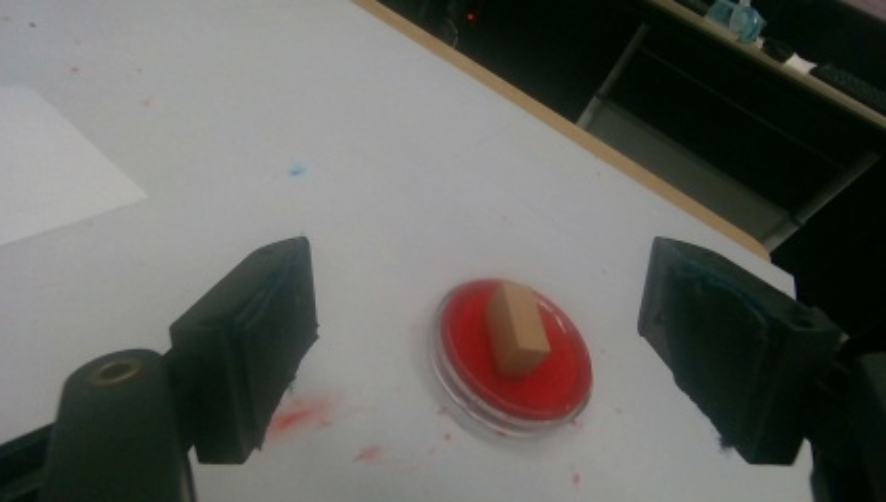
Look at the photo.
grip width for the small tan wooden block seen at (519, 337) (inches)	1.0
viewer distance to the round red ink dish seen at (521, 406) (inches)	7.3
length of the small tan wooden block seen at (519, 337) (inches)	1.6
